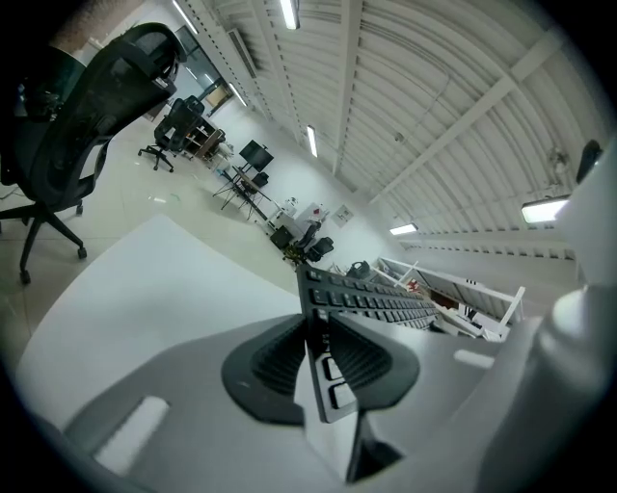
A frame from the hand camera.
**In this photo, does point x=349, y=200 lie less than 3 metres from the point the shot was taken from?
(a) No
(b) Yes**
a

**how far away is point x=433, y=168 from the camera in this shot
(a) 1.60 metres
(b) 2.45 metres**
a

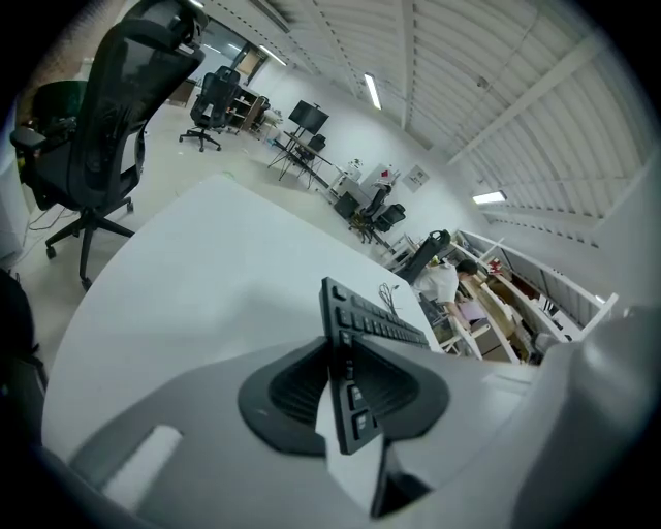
**In this photo, does point x=337, y=149 lie less than 2 metres from the point the shot was taken from?
(a) Yes
(b) No**
b

**how far away is point x=411, y=195 from the camera in this shot
(a) 3.44 metres
(b) 6.93 metres**
a

